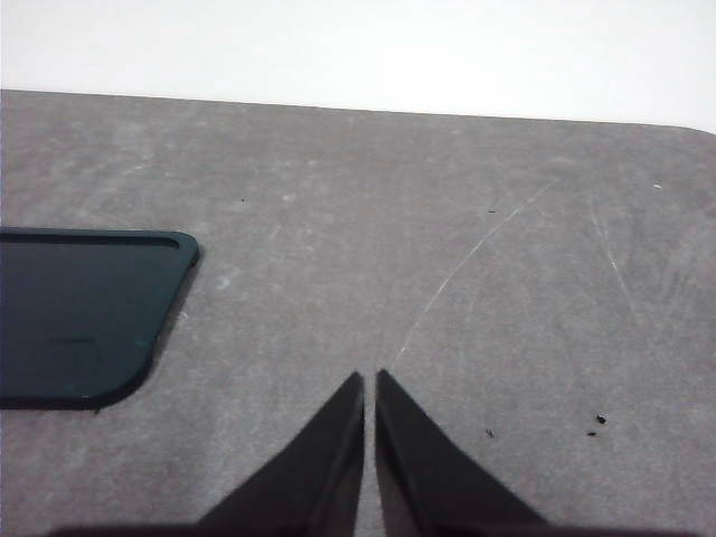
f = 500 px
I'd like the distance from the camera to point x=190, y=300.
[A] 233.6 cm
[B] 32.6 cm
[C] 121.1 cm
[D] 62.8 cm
B
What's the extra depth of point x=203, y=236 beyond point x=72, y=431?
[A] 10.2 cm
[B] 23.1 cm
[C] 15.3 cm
C
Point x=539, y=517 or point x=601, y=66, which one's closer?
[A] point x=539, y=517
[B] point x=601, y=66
A
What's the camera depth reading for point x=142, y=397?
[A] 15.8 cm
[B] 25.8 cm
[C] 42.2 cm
B
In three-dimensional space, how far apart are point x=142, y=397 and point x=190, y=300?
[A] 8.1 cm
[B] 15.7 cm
A
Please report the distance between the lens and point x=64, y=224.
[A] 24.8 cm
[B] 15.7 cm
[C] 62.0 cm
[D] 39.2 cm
D
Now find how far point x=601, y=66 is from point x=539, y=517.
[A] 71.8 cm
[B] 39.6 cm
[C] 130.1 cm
A
